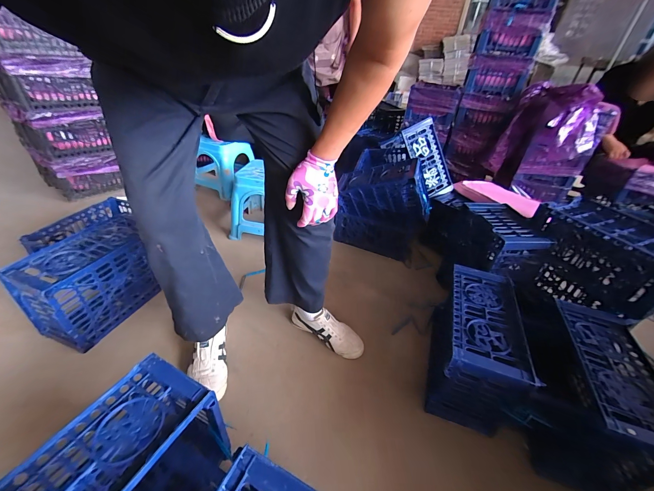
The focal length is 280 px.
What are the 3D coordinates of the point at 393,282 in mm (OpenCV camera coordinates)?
(270, 149, 1130)

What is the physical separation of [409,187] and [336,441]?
93.0cm

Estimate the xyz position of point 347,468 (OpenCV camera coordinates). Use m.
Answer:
(0.043, 0.465, 0.578)

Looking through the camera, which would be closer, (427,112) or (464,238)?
(464,238)

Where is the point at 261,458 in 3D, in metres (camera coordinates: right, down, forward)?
(-0.094, 0.308, 0.401)

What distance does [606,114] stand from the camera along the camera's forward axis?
45.31 inches

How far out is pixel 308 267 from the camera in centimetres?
72.1

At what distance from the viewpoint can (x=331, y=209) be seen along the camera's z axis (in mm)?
583

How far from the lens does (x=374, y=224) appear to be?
120.7 centimetres

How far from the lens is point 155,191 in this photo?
459mm

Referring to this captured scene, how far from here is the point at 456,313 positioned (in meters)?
0.677

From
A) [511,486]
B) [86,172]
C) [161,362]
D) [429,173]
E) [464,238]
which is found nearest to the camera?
[161,362]

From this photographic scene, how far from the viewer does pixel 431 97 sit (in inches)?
57.20

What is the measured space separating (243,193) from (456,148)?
1182 millimetres

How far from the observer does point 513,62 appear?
125.4 cm

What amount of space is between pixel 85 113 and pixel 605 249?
2.091 meters

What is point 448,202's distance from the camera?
1.264 m

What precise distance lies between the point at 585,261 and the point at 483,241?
323 millimetres

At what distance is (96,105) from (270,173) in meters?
1.262

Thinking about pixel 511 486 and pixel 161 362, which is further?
pixel 511 486

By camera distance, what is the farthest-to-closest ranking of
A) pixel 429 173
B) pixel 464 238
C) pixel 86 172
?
pixel 86 172 > pixel 429 173 > pixel 464 238

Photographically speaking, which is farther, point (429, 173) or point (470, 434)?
point (429, 173)

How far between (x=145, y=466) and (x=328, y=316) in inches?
20.53
